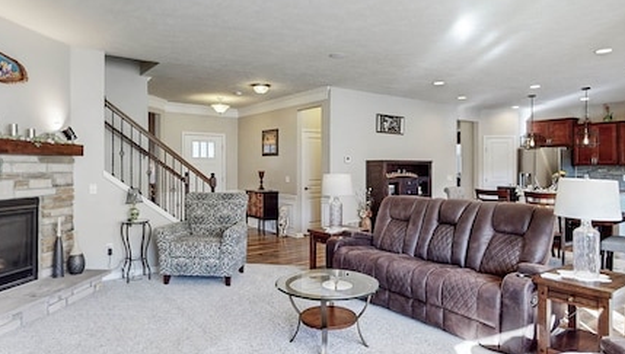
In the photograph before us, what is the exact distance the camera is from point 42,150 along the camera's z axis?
4.51 metres

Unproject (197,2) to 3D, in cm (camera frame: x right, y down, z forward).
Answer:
(-91, -139, 371)

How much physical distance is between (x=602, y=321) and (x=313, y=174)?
20.7 feet

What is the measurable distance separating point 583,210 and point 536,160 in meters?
7.67

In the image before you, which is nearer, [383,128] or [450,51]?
[450,51]

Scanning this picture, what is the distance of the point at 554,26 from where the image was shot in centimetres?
406

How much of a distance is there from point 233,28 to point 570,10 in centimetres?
298

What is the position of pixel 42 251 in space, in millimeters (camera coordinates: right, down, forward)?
(-2672, 751, 4597)

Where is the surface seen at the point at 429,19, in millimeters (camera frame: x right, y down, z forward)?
(1048, -1395, 3969)

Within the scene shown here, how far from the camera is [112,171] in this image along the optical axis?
6.04 metres

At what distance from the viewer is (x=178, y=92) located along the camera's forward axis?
7.88m

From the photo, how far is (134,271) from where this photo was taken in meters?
5.45

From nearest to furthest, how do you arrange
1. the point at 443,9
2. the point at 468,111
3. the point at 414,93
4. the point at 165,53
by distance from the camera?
the point at 443,9 → the point at 165,53 → the point at 414,93 → the point at 468,111

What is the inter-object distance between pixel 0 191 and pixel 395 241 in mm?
3625

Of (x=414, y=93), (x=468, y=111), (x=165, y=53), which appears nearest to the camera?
(x=165, y=53)

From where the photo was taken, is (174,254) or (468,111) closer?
(174,254)

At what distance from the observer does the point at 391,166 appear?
25.9ft

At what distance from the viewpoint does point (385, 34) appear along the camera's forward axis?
444 centimetres

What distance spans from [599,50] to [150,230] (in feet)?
18.3

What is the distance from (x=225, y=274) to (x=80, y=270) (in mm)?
1463

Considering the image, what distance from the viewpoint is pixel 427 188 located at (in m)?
8.12

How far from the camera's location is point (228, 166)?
387 inches
